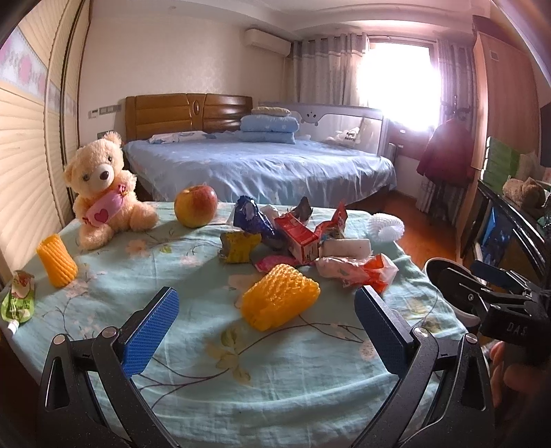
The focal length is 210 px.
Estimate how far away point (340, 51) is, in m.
2.106
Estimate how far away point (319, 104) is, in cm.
207.1
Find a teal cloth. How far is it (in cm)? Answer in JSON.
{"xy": [310, 382], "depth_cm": 16.6}
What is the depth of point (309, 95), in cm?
280.5
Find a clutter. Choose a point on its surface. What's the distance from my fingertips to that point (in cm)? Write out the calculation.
Where the fingertips would meet: pixel (264, 282), depth ≈ 13.1 cm
Clutter: pixel (284, 293), depth ≈ 21.8 cm
Ahead = object depth − fingertip depth = 21.8 − 13.1 = 8.7 cm
Right of the fingertips ≈ 2.0 cm
Down from the fingertips ≈ 3.6 cm
Distance = √(ahead² + right² + down²) = √(8.7² + 2.0² + 3.6²) = 9.6 cm
